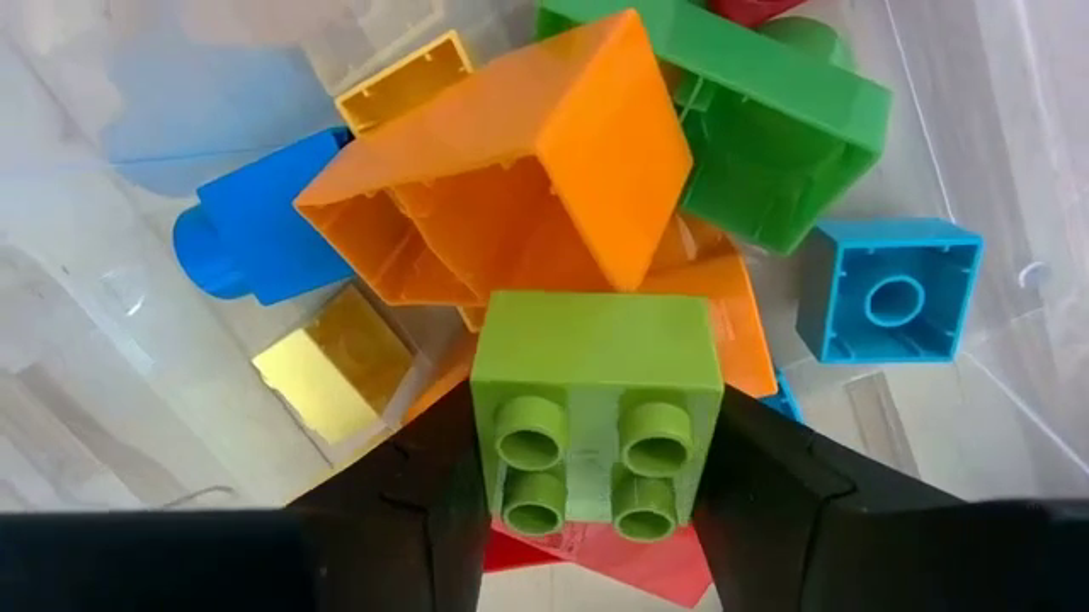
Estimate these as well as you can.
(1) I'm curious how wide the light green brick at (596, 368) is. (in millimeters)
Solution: About 33 millimeters.
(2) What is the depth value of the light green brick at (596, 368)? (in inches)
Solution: Approximately 3 inches.
